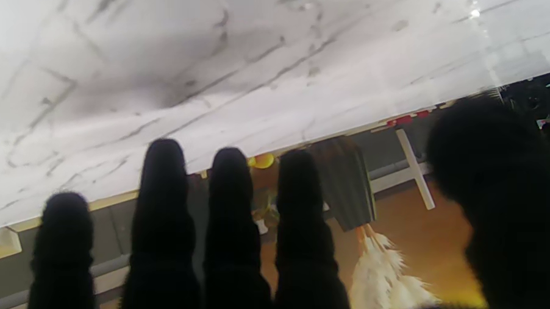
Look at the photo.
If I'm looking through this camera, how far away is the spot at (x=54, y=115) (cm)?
11.5cm
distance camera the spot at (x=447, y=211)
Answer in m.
0.767m
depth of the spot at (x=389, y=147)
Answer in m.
0.760m
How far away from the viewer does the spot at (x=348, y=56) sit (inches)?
6.4in
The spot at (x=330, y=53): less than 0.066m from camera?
nope
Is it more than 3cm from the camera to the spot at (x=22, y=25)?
yep
